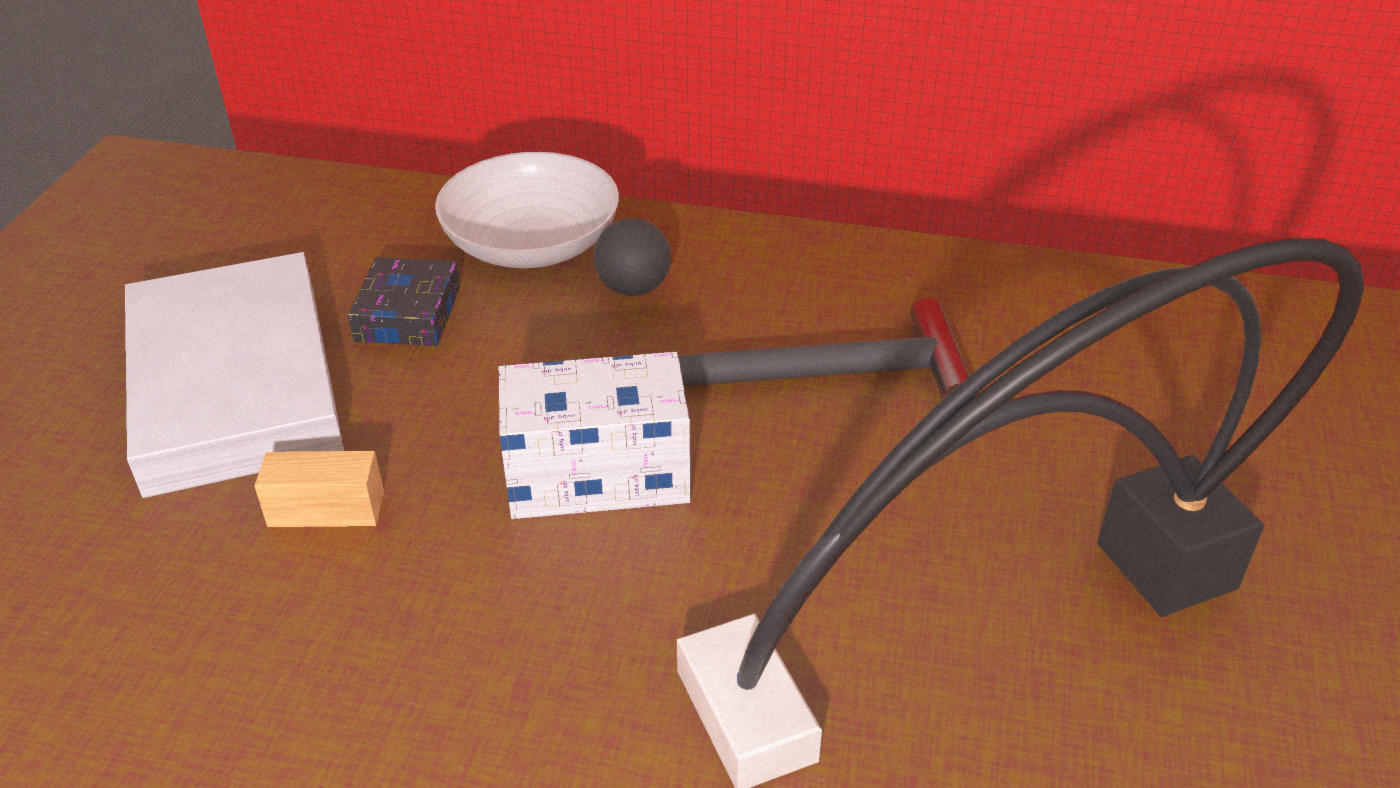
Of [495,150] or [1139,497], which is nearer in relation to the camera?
[1139,497]

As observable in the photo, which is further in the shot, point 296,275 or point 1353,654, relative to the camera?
point 296,275

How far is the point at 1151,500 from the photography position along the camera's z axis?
868mm

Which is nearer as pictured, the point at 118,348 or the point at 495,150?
the point at 118,348

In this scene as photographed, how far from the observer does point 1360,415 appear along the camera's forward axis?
1.03 meters

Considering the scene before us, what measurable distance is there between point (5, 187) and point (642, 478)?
8.128 feet

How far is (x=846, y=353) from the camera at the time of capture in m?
1.05

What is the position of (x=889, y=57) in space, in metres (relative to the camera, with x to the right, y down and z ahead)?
(0.196, -0.347, 1.362)

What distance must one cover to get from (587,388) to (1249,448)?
438 mm

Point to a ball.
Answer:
(632, 257)

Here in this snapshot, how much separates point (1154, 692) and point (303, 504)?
584mm

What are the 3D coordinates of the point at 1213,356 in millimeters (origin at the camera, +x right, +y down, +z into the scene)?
(422, -31, 1085)

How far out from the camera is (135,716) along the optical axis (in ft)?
2.70

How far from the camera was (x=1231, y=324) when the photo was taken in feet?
3.66

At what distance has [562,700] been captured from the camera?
0.83m

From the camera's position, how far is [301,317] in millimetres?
1061

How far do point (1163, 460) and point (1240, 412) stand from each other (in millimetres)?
57

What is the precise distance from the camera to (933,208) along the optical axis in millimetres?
1466
